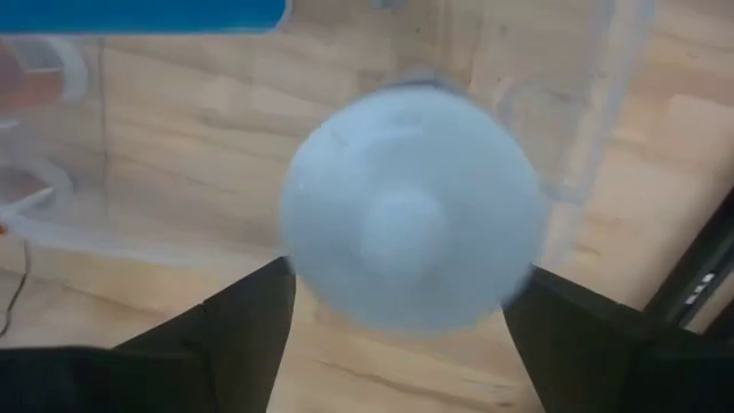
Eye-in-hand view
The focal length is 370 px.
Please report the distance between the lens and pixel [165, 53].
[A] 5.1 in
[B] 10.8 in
[B]
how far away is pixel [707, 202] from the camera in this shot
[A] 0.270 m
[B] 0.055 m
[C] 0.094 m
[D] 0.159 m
[A]
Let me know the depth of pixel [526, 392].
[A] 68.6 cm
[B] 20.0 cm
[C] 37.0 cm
[C]
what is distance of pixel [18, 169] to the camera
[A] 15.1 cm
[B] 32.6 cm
[B]
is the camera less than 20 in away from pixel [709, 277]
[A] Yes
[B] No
[A]
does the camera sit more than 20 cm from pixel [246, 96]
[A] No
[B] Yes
[B]
